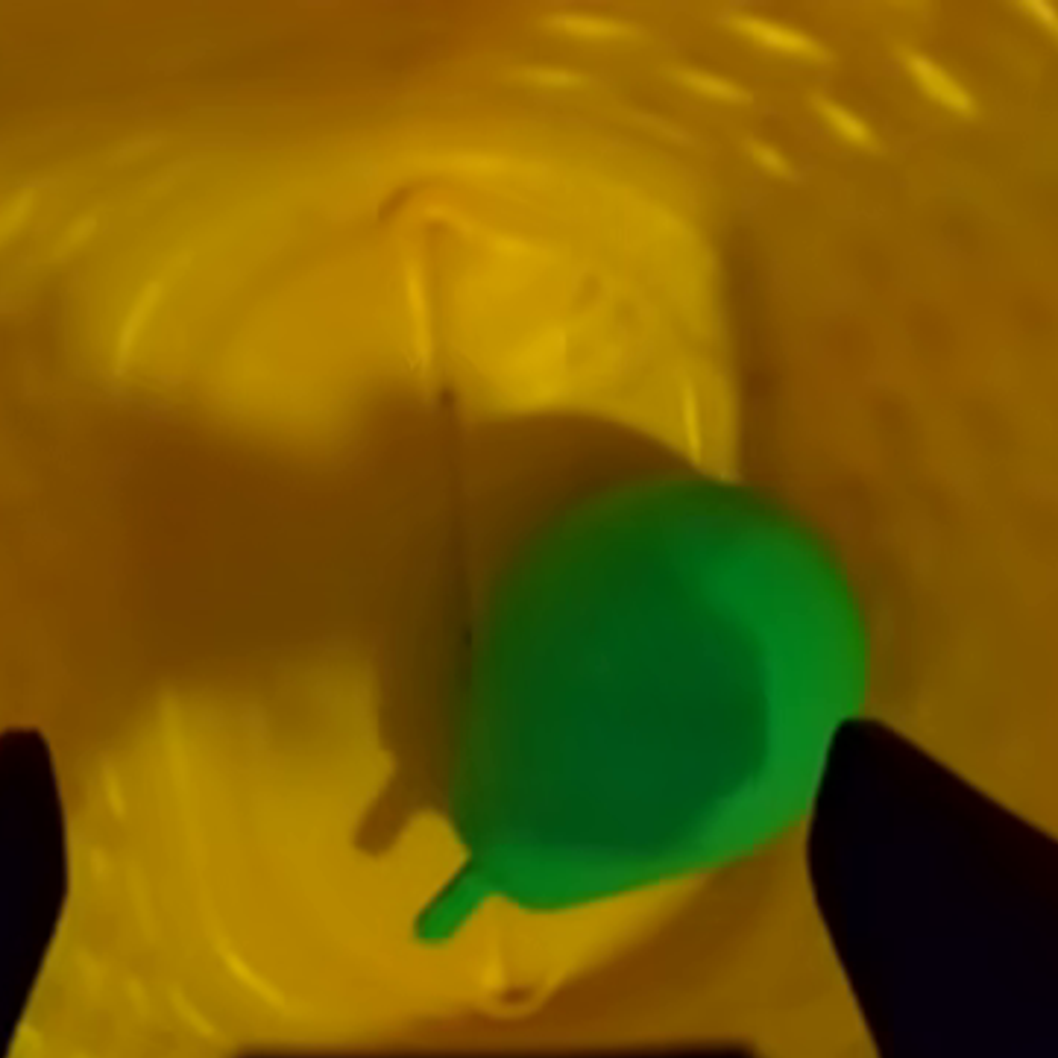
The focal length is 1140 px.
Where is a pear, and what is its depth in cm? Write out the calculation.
Location: (657, 690)
Edge pixels: (623, 892), (706, 481)
Span in pixels = sqrt((706 - 623)^2 + (892 - 481)^2) = 419 px
Real span: about 7.3 cm
Distance from the camera = focal length * real span / span in pixels = 1140 * 7.3 / 419 = 19.9 cm
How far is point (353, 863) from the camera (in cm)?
22.2
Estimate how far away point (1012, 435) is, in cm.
16.1
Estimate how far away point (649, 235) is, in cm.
19.9
